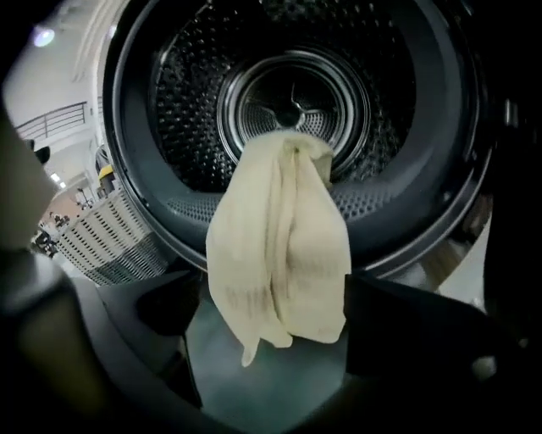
How far is the spot at pixel [152, 198] away from the drum @ [289, 102]? In mm, please. Digits only.

490

How far into the scene is the drum @ [289, 102], counting from the camera? In mm, please. Digits only.

366

Which one is less deep in the scene, the spot at pixel [212, 119] or the spot at pixel [155, 207]?

spot at pixel [155, 207]

Estimate how far from the lens the spot at pixel [253, 135] is. In mm, please. Digits only.

451

Give me the range from the camera to the spot at pixel [152, 198]. In mm, please. Digits only.

168

farther from camera: the spot at pixel [213, 164] or the spot at pixel [150, 225]?

spot at pixel [213, 164]

Looking at this photo, what's the depth of the spot at pixel [240, 98]? In mm, please. Digits only.

381

Estimate the distance that separates the spot at pixel [213, 164] and the spot at pixel [150, 225]. In mm, please. Digits only.

287

